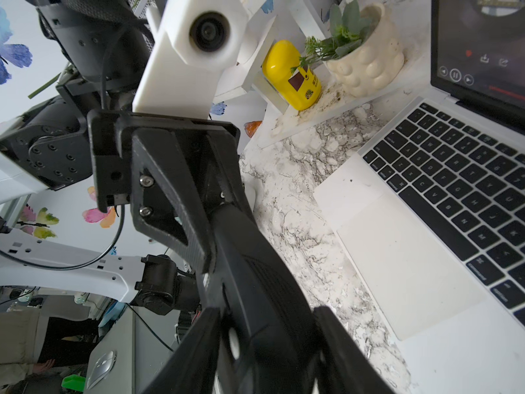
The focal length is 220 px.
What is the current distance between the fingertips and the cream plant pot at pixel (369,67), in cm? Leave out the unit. 35.2
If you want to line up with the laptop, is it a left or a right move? right
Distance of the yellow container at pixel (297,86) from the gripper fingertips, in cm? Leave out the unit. 41.7
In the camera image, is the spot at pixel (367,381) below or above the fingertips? below
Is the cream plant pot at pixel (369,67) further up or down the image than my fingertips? up
